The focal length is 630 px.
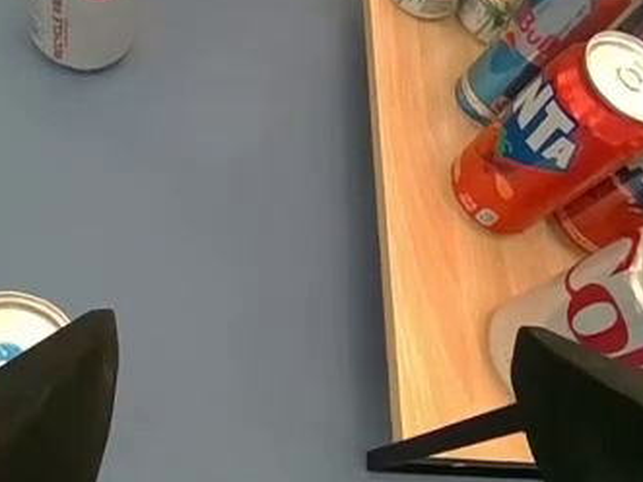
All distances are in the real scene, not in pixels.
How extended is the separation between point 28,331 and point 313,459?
0.195 meters

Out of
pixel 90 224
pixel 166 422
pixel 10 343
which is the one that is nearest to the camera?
pixel 10 343

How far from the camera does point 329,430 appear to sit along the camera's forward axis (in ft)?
1.173

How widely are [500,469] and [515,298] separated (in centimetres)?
10.3

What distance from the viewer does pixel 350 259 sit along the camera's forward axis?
0.416 m

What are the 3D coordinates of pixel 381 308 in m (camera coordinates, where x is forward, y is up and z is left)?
(0.408, -0.043, -0.037)

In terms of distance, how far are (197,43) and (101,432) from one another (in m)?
0.401

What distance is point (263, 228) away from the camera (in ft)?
1.323

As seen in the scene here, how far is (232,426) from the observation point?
0.339 metres

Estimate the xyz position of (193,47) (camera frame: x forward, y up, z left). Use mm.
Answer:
(448, 140, 93)

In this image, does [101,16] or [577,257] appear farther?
[577,257]

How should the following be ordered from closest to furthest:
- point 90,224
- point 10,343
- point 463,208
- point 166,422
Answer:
1. point 10,343
2. point 166,422
3. point 90,224
4. point 463,208

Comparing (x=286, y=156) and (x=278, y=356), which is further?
(x=286, y=156)

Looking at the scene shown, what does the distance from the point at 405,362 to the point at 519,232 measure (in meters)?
0.123

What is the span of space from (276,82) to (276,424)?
0.806ft

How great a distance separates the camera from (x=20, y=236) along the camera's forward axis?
0.344 m

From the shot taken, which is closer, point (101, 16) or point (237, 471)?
point (237, 471)

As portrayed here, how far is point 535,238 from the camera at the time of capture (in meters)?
0.417

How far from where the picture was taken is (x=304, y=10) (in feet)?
1.651

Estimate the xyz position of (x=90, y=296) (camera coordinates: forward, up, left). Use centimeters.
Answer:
(34.3, -3.1, 13.1)

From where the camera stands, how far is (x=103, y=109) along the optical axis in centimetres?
39.9

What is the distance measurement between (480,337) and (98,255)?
0.225m

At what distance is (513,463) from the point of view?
355 mm
